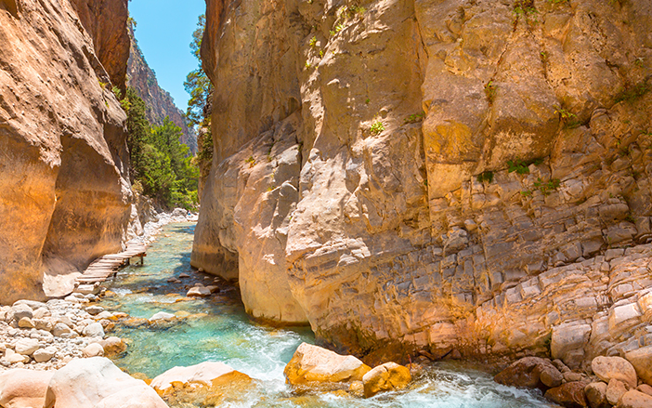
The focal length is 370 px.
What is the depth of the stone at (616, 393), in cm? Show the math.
Edge pixels: (614, 378), (614, 405)
Real size ≈ 35.3 cm
Size in the image = 405 - 378 = 27 px
Depth = focal length · real size / size in the image = 370 · 35.3 / 27 = 483.7 cm
